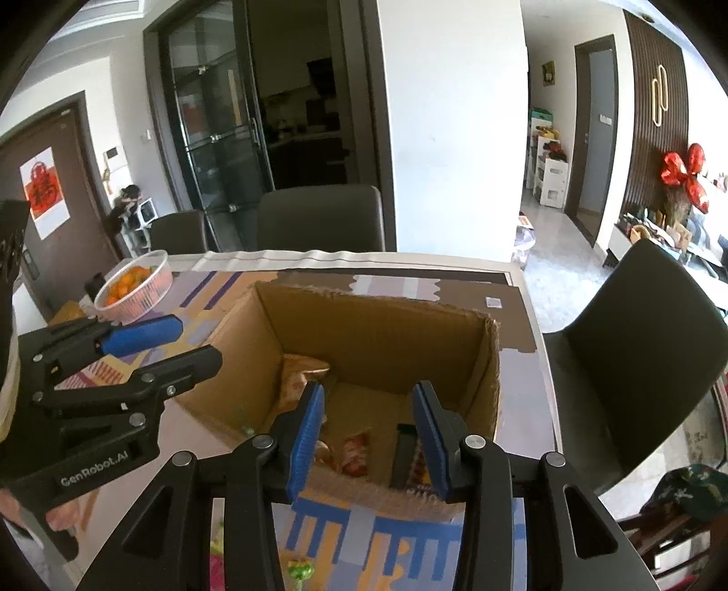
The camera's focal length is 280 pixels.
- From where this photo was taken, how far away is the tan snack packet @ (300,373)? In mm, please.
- Somewhere near 294 mm.
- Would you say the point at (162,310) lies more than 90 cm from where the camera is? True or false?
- false
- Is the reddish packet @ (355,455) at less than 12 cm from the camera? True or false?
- false
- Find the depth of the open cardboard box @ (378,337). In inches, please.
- I'd estimate 10.1 in.
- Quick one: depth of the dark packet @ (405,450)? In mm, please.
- Roughly 250 mm from the viewpoint.
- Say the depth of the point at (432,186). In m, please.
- Approximately 1.133 m.
